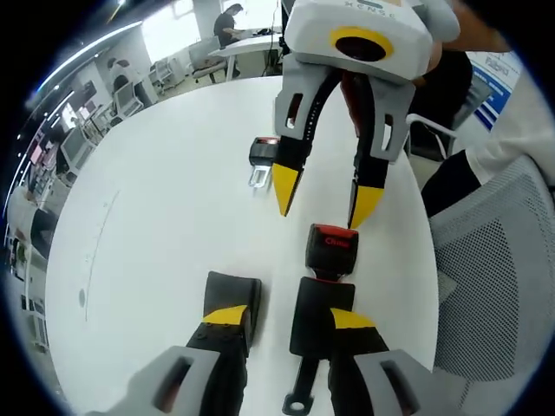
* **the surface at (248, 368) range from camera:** 13 cm
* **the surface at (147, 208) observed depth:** 22 cm
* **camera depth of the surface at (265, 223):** 20 cm
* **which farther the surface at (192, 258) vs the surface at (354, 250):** the surface at (192, 258)
